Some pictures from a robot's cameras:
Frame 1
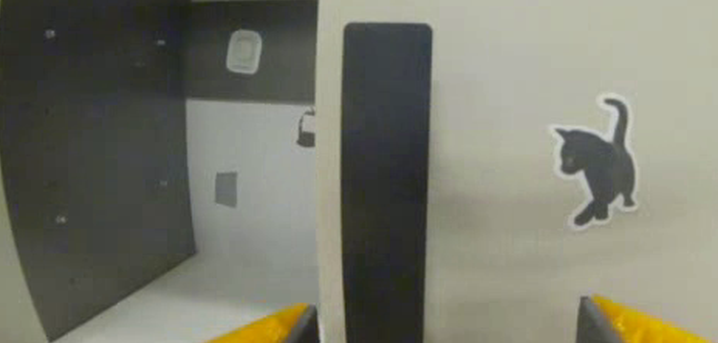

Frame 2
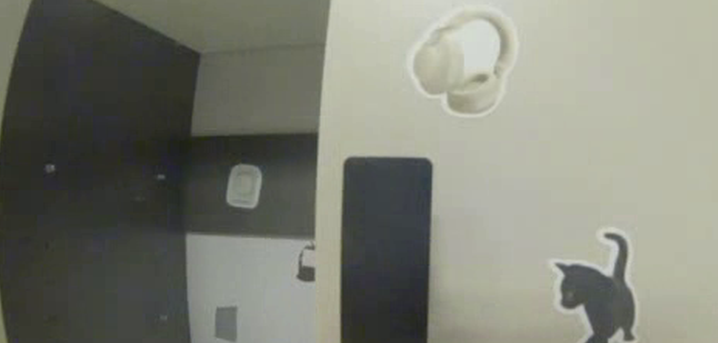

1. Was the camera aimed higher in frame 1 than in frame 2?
no
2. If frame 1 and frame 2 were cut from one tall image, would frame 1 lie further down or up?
down
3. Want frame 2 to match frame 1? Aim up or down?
down
